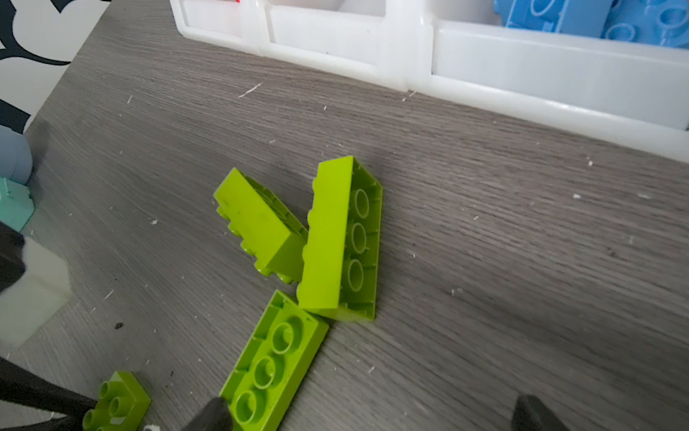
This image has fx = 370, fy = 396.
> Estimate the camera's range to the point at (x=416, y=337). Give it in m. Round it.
0.16 meters or so.
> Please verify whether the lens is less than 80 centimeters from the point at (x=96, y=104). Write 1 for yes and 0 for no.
1
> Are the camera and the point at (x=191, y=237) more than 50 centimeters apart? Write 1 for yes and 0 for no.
0
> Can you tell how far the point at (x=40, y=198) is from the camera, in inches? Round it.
About 17 inches from the camera.
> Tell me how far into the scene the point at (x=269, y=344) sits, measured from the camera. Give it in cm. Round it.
18 centimeters.
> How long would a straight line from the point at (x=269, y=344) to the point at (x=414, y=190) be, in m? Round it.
I get 0.10 meters.
